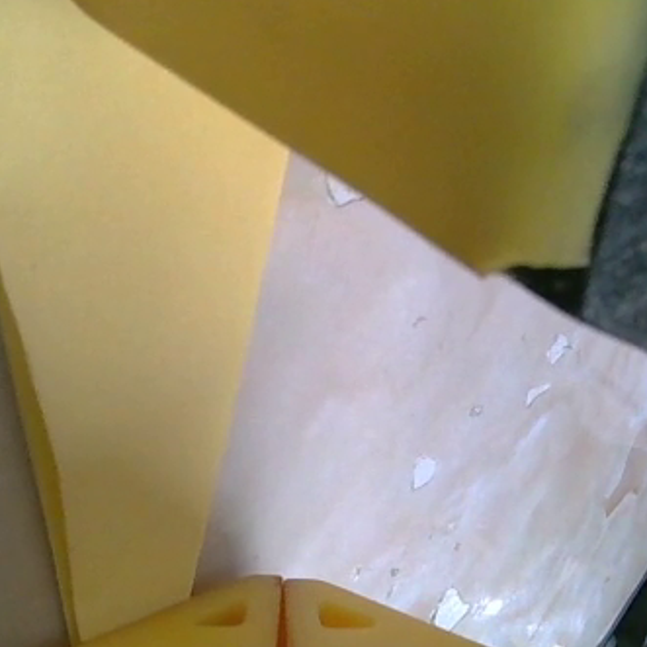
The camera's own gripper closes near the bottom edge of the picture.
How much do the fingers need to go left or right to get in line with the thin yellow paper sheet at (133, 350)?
14 mm to the left
